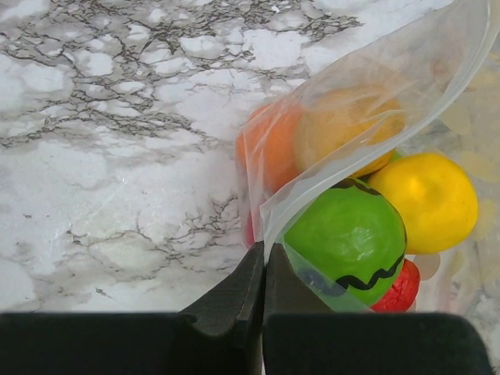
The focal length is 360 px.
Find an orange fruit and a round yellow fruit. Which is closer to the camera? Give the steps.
Orange fruit: at (264, 145), depth ~ 25.7 cm
Round yellow fruit: at (426, 187), depth ~ 23.0 cm
Comparison: 23.0 < 25.7
Closer to the camera: round yellow fruit
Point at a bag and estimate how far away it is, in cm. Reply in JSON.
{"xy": [463, 119], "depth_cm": 37.1}
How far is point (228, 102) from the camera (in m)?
0.333
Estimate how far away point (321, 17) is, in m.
0.364
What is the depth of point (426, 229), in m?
0.227
